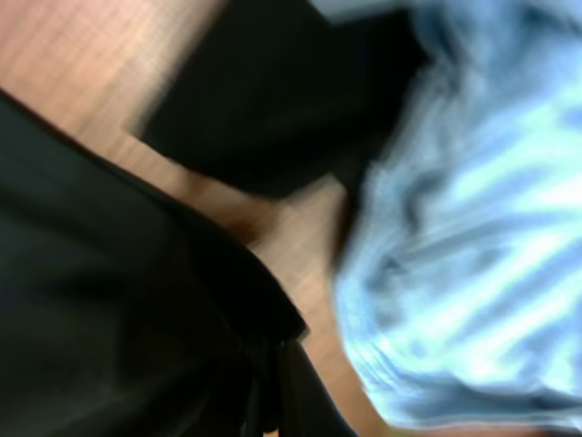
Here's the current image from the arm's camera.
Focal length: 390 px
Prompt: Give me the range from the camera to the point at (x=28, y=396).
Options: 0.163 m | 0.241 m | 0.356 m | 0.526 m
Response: 0.163 m

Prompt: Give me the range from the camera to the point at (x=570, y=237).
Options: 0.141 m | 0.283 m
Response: 0.141 m

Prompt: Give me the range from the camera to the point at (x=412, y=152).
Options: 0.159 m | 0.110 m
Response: 0.110 m

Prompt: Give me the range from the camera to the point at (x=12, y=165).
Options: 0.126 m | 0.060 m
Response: 0.126 m

